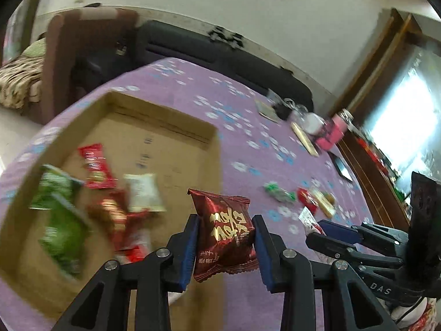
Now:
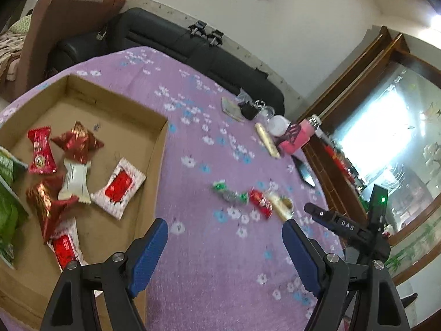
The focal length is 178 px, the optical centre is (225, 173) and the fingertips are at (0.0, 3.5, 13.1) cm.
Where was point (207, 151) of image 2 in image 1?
[255, 155]
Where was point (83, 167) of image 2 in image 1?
[149, 180]
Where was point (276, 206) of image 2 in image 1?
[320, 202]
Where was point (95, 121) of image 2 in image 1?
[144, 134]
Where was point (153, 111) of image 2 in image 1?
[201, 121]
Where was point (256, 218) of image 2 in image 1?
[304, 215]
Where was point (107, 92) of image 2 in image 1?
[153, 106]
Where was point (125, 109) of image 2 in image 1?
[172, 120]
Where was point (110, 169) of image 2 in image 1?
[169, 179]
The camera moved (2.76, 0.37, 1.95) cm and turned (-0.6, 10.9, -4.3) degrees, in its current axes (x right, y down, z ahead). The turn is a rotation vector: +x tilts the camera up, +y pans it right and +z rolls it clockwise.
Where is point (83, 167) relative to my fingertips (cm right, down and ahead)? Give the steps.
Match in image 1: (149, 180)
Lens distortion: too large to triangulate
Depth ≈ 14.1 cm
Right of the camera ≈ -14.6 cm
Down from the camera ≈ -0.6 cm
Offset = (right, down, depth) - fingertips = (-14.6, -0.6, 14.1) - (0.0, 3.5, 13.1) = (-14.6, -4.1, 1.0) cm
Is that point where the fingertips would close? no
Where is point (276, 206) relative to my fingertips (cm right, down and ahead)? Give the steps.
Match in image 1: (320, 202)
Lens distortion: too large to triangulate
Depth ≈ 35.8 cm
Right of the camera ≈ 10.7 cm
Down from the camera ≈ 7.0 cm
Offset = (right, down, depth) - fingertips = (10.7, 7.0, 35.8) - (0.0, 3.5, 13.1) = (10.7, 3.5, 22.7) cm
Is that point where the fingertips would close? no
